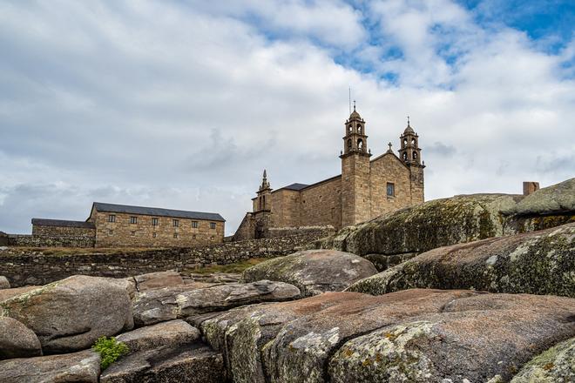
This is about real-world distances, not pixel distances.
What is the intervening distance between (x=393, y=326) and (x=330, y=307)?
71.8 inches

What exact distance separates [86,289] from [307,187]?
5208 cm

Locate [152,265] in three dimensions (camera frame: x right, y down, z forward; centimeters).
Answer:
(-708, 389, 2270)

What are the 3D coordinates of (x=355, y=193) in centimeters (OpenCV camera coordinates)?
(800, 25, 5081)

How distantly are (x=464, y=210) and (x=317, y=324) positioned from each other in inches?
229

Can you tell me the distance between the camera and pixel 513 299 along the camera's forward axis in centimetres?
442

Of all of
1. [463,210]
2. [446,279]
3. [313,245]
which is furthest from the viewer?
[313,245]

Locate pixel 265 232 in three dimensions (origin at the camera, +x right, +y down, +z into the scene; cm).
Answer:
(-283, 527, 5525)

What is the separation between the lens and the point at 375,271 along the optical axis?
10297mm

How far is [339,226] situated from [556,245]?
47458mm

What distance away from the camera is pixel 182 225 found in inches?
2591

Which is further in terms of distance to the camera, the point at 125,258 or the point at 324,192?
the point at 324,192

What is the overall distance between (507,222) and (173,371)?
6673mm

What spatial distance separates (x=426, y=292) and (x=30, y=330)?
676 centimetres

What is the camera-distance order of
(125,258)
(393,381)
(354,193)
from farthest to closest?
1. (354,193)
2. (125,258)
3. (393,381)

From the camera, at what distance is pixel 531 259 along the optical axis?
542 cm

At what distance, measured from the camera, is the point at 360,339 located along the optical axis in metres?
3.91

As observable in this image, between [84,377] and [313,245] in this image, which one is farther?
[313,245]

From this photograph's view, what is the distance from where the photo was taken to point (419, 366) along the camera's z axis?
3254 mm

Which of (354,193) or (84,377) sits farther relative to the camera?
(354,193)

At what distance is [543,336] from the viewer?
3.46 metres

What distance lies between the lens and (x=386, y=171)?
55125mm

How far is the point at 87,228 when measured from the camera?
198 feet
